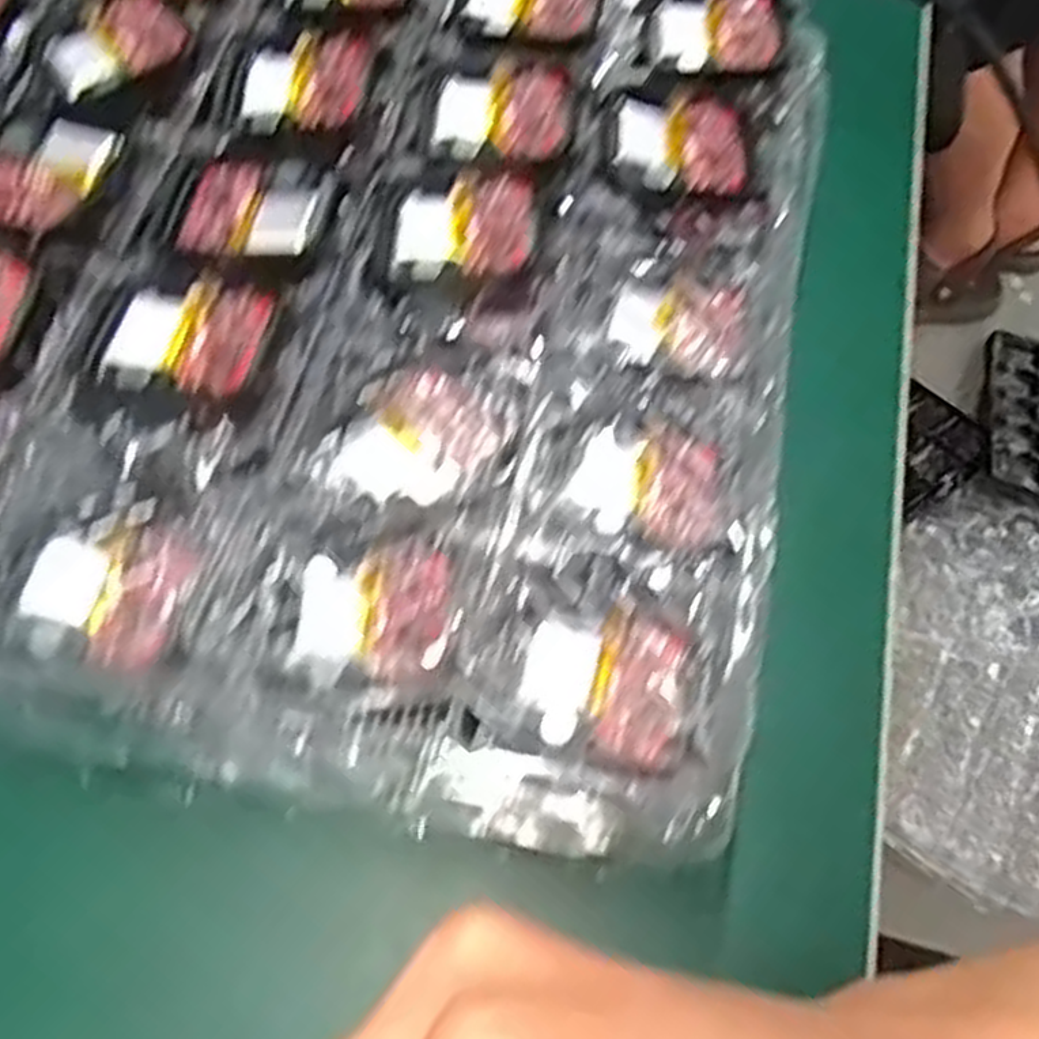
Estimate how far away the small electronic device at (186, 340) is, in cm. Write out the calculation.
Edge pixels: (103, 341), (270, 341)
Physical span ≈ 3.9 cm
Apparent span = 270 - 103 = 167 px
Focal length ≈ 1070 px
Distance from the camera = focal length * physical span / apparent span = 1070 * 3.9 / 167 = 25.0 cm
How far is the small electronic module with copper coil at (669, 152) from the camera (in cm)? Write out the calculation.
Edge pixels: (606, 146), (747, 146)
Physical span ≈ 3.9 cm
Apparent span = 747 - 606 = 141 px
Distance from the camera = focal length * physical span / apparent span = 1070 * 3.9 / 141 = 29.6 cm
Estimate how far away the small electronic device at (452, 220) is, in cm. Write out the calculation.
Edge pixels: (391, 226), (537, 226)
Physical span ≈ 3.8 cm
Apparent span = 537 - 391 = 146 px
Distance from the camera = focal length * physical span / apparent span = 1070 * 3.8 / 146 = 27.8 cm
